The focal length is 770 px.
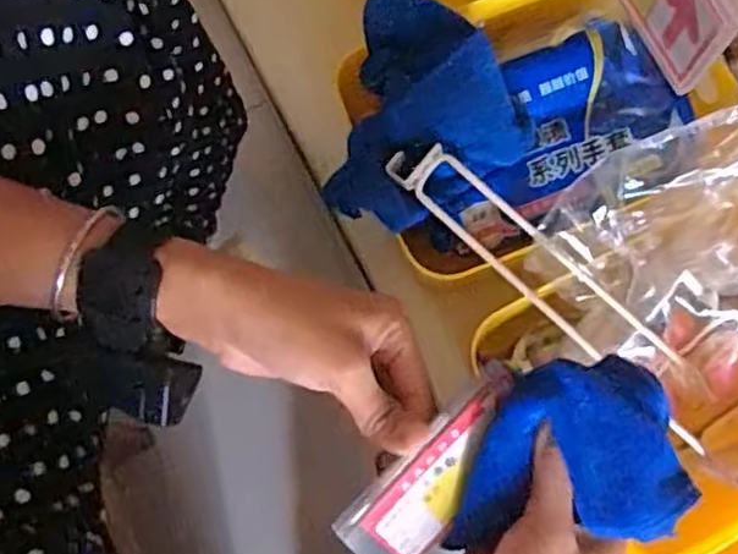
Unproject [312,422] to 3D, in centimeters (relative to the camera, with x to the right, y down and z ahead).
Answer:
(-4.7, 12.1, 69.1)

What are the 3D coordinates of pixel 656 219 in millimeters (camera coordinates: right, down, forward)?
(207, -42, 539)

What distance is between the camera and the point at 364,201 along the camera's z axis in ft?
1.771

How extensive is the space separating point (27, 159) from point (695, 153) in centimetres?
44.1

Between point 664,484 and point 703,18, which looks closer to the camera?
point 703,18

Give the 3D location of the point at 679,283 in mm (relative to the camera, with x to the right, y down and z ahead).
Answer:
(215, 3, 524)

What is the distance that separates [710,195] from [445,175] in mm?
188

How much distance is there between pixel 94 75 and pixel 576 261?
1.092ft

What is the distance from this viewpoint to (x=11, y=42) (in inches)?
15.25

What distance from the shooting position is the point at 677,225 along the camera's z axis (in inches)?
21.46

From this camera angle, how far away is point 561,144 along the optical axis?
0.572m

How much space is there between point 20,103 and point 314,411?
38.0 centimetres

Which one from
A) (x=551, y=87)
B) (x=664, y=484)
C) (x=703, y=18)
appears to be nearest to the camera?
(x=703, y=18)

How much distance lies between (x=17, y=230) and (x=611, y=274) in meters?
0.371

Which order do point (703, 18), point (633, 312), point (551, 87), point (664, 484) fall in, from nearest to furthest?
point (703, 18), point (664, 484), point (633, 312), point (551, 87)

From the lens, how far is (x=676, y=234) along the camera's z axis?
0.547 meters

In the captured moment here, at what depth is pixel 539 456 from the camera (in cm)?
34.2

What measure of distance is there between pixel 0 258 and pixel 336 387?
16.8 cm

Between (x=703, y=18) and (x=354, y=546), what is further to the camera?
(x=354, y=546)

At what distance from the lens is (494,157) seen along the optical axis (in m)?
0.561

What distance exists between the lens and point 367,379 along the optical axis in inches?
13.89

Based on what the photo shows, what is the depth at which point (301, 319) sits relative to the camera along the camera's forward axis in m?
0.350
